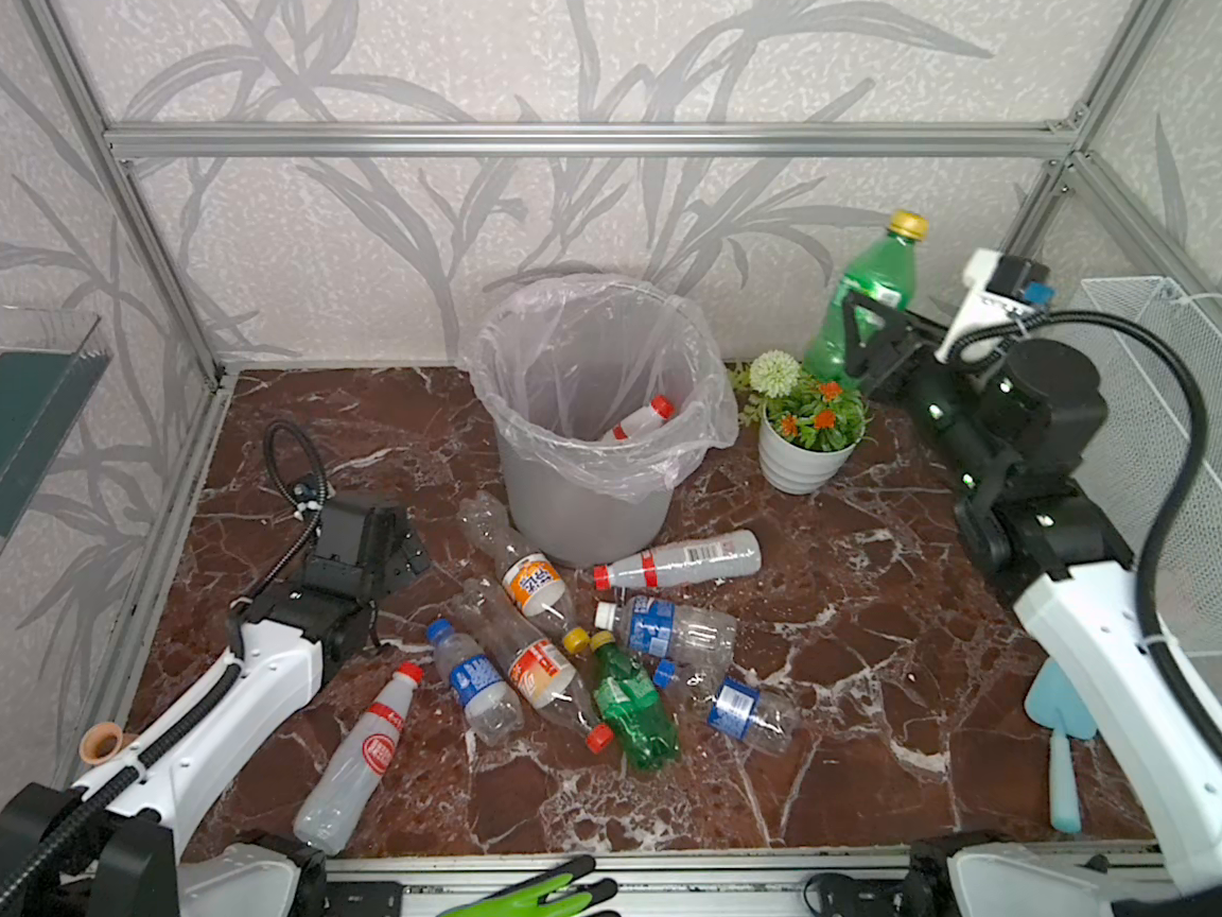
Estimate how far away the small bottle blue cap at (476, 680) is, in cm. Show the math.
Edges: (441, 617), (510, 744)
True size ≈ 16.8 cm
Apparent size = √((510 - 441)² + (744 - 617)²) = 145 px
Focal length ≈ 780 px
Depth = focal length · true size / apparent size = 780 · 16.8 / 145 = 90.4 cm
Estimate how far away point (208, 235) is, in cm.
108.2
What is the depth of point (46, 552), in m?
0.889
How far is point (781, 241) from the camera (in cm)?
111.4
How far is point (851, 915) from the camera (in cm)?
74.8
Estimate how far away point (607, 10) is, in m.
0.867
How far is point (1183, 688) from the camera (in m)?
0.446
